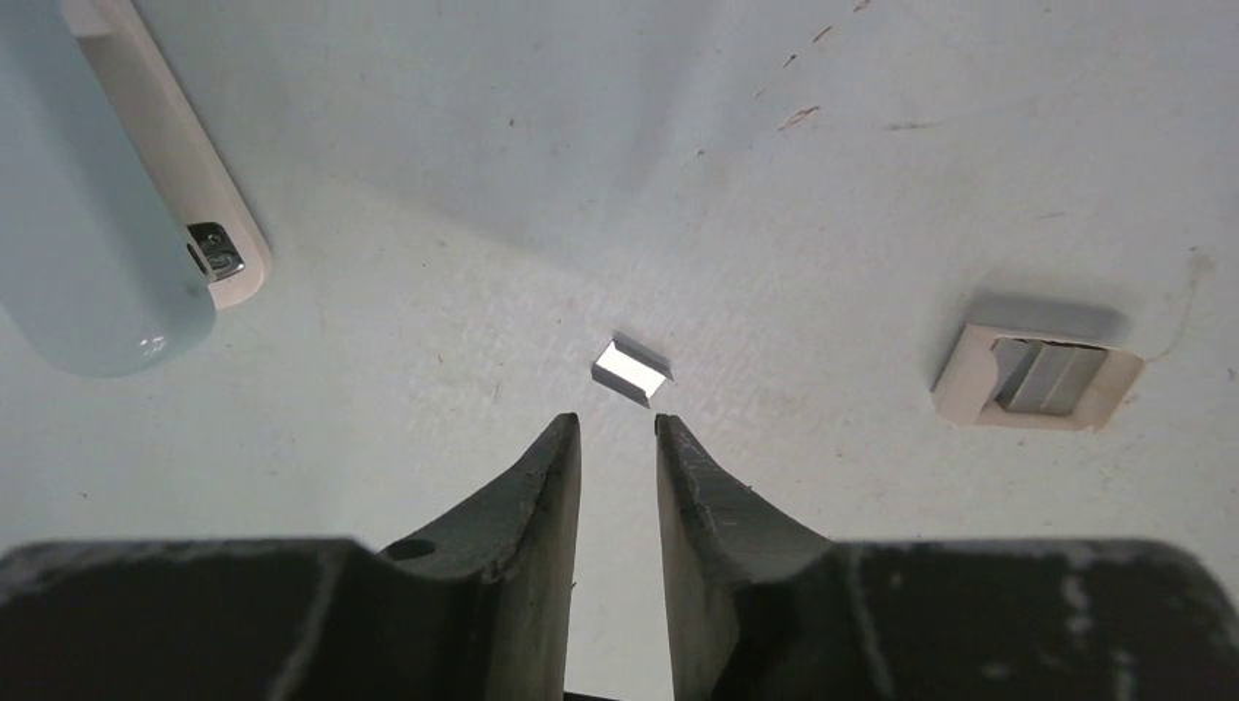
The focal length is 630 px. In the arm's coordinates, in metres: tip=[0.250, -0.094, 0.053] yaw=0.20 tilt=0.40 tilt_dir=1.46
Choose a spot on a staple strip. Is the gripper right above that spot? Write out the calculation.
Staple strip: at (631, 370)
Spot straight below the gripper: (597, 337)
Offset right in the image ≈ 0.011 m
Offset up in the image ≈ -0.012 m
Image right, in the arm's axes = (cos(yaw), sin(yaw)) = (cos(0.20), sin(0.20)) = (0.980, 0.199)
Image up, in the arm's axes = (-sin(yaw), cos(yaw)) = (-0.199, 0.980)
Move = offset right * image right + offset up * image up = 0.011 * (0.980, 0.199) + (-0.012) * (-0.199, 0.980) = (0.013, -0.010) m
Target = tip + move = (0.250, -0.094) + (0.013, -0.010) = (0.263, -0.104) m
Length of the move = sqrt(0.013^2 + (-0.010)^2) = 0.016 m
Lined up (within 0.02 m)? 0.016 < 0.02, so yes
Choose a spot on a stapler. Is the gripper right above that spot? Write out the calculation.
Stapler: at (88, 249)
Spot straight below the gripper: (597, 337)
Offset right in the image ≈ -0.095 m
Offset up in the image ≈ 0.051 m
Image right, in the arm's axes = (cos(yaw), sin(yaw)) = (cos(0.20), sin(0.20)) = (0.980, 0.199)
Image up, in the arm's axes = (-sin(yaw), cos(yaw)) = (-0.199, 0.980)
Move = offset right * image right + offset up * image up = -0.095 * (0.980, 0.199) + 0.051 * (-0.199, 0.980) = (-0.103, 0.031) m
Target = tip + move = (0.250, -0.094) + (-0.103, 0.031) = (0.147, -0.063) m
Length of the move = sqrt((-0.103)^2 + 0.031^2) = 0.108 m
Lined up (within 0.02 m)? 0.108 >= 0.02, so no
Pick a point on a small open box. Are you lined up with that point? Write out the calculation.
Small open box: at (1038, 377)
Spot straight below the gripper: (597, 337)
Offset right in the image ≈ 0.149 m
Offset up in the image ≈ -0.022 m
Image right, in the arm's axes = (cos(yaw), sin(yaw)) = (cos(0.20), sin(0.20)) = (0.980, 0.199)
Image up, in the arm's axes = (-sin(yaw), cos(yaw)) = (-0.199, 0.980)
Move = offset right * image right + offset up * image up = 0.149 * (0.980, 0.199) + (-0.022) * (-0.199, 0.980) = (0.150, 0.008) m
Target = tip + move = (0.250, -0.094) + (0.150, 0.008) = (0.400, -0.086) m
Length of the move = sqrt(0.150^2 + 0.008^2) = 0.150 m
Lined up (within 0.02 m)? 0.150 >= 0.02, so no
